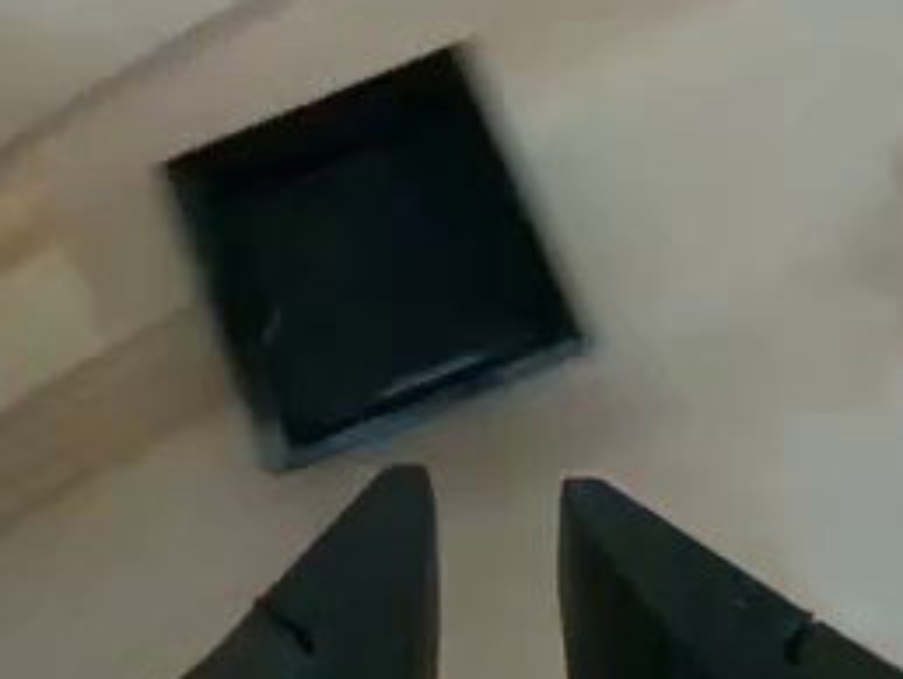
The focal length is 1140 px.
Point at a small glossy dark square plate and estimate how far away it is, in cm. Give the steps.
Location: (376, 257)
Edge pixels: (216, 321), (520, 196)
Apparent size = √((520 - 216)² + (321 - 196)²) = 329 px
True size ≈ 6.0 cm
Depth = focal length × true size / apparent size = 1140 × 6.0 / 329 = 20.8 cm
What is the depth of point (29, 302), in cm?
23.0
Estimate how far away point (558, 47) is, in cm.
22.7
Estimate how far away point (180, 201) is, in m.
0.212
